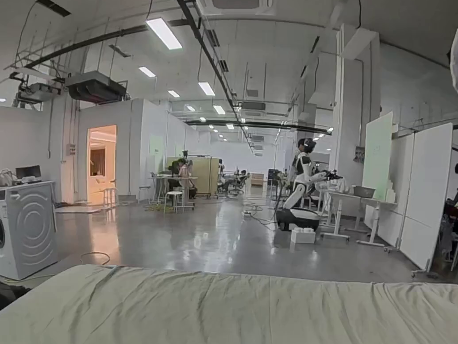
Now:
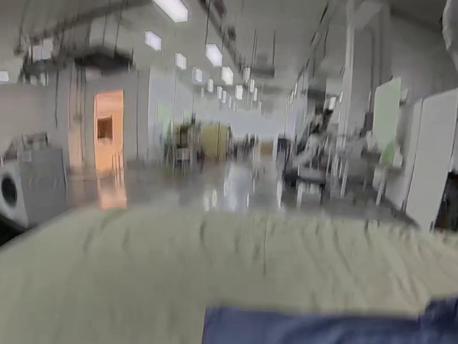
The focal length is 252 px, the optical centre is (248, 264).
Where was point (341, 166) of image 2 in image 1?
[334, 204]
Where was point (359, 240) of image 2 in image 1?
[367, 312]
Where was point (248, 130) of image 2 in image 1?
[239, 165]
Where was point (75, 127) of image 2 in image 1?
[67, 158]
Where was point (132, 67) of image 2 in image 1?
[126, 96]
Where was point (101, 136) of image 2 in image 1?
[93, 169]
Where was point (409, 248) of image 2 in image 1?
[419, 315]
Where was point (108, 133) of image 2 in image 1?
[101, 165]
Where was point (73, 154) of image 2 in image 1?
[65, 186]
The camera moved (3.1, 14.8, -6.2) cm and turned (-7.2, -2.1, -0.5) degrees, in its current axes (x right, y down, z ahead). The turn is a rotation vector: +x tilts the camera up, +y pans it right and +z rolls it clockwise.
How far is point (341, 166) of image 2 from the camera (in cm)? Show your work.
Match in image 1: (334, 204)
Lens distortion: too large to triangulate
Depth ≈ 414.9 cm
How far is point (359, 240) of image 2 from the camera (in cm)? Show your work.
Match in image 1: (367, 312)
Lens distortion: too large to triangulate
Depth ≈ 81.8 cm
